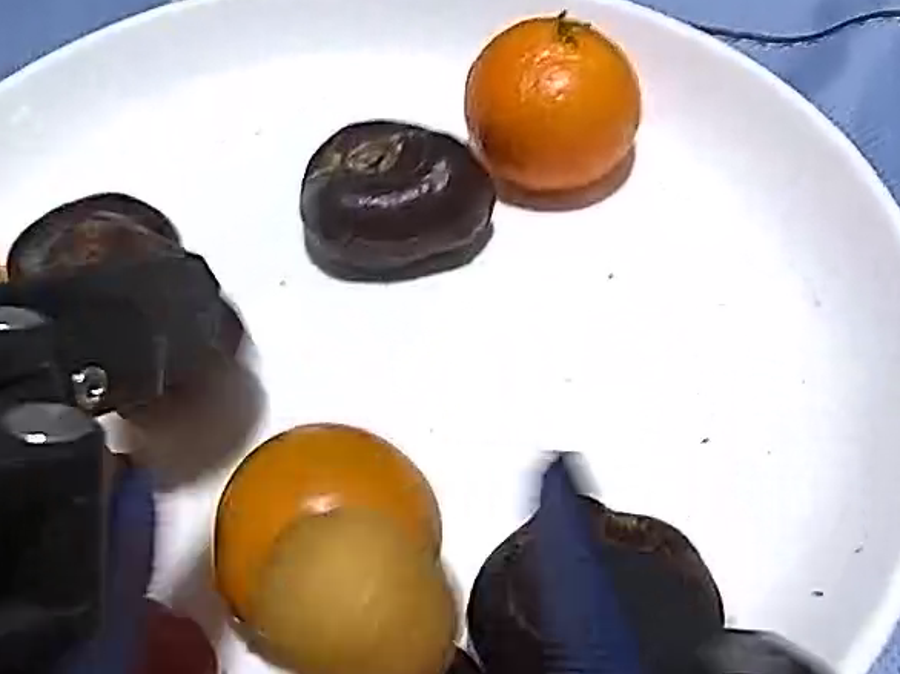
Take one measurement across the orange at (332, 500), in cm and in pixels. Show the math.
Actual span ~ 3.5 cm
Edges: (214, 551), (415, 466)
Span in the image = sqrt((415 - 214)**2 + (551 - 466)**2) = 218 px
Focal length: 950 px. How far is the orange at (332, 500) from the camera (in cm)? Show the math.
Depth = focal length * actual span / span in the image = 950 * 3.5 / 218 = 15.3 cm
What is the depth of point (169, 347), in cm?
12.2
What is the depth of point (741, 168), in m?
0.222
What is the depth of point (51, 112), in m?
0.262
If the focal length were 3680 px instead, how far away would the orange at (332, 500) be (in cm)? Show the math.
Depth = focal length * actual span / span in the image = 3680 * 3.5 / 218 = 59.1 cm
